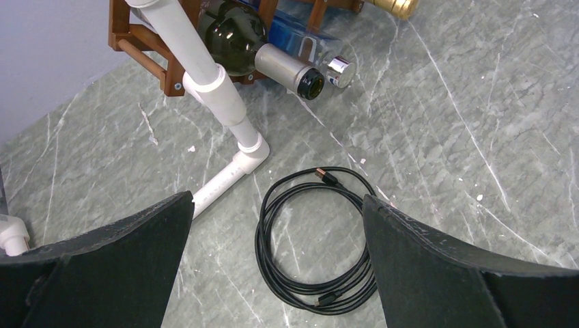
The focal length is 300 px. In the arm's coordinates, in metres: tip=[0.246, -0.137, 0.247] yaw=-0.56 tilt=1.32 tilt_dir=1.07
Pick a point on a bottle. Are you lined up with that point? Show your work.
Bottle: at (314, 47)
Spot straight below the gripper: (323, 259)
Offset right in the image ~ 0.007 m (measured in the arm's xy plane; from this camera angle, the point appears left of the landing spot)
Offset up in the image ~ 0.235 m
Image right, in the arm's axes = (cos(yaw), sin(yaw)) = (cos(-0.56), sin(-0.56)) = (0.847, -0.531)
Image up, in the arm's axes = (-sin(yaw), cos(yaw)) = (0.531, 0.847)
Move = offset right * image right + offset up * image up = 0.007 * (0.847, -0.531) + 0.235 * (0.531, 0.847) = (0.131, 0.195) m
New position = tip + move = (0.246, -0.137) + (0.131, 0.195) = (0.377, 0.058) m
Length of the move = sqrt(0.131**2 + 0.195**2) = 0.235 m
Lined up (within 0.02 m)? 0.235 >= 0.02, so no
